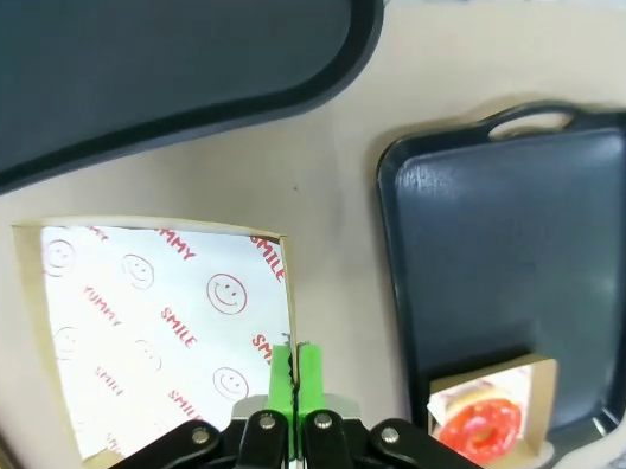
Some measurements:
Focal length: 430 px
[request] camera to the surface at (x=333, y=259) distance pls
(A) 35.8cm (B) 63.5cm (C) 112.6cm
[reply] A
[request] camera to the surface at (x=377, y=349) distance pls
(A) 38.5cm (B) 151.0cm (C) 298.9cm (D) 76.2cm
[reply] A
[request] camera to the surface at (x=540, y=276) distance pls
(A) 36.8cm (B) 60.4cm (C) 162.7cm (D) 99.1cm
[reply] A
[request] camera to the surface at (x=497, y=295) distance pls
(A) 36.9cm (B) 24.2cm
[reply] A
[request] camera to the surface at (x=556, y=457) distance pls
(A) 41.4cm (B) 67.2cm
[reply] A
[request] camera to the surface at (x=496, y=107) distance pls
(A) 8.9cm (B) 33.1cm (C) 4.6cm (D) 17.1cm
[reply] B
